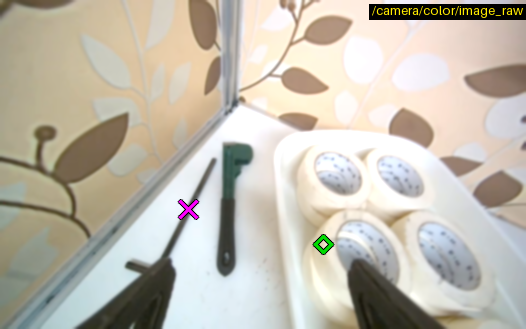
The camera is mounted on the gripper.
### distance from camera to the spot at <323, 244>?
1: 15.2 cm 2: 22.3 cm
2

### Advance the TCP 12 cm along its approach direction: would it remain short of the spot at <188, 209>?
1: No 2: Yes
2

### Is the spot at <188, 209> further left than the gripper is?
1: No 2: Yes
2

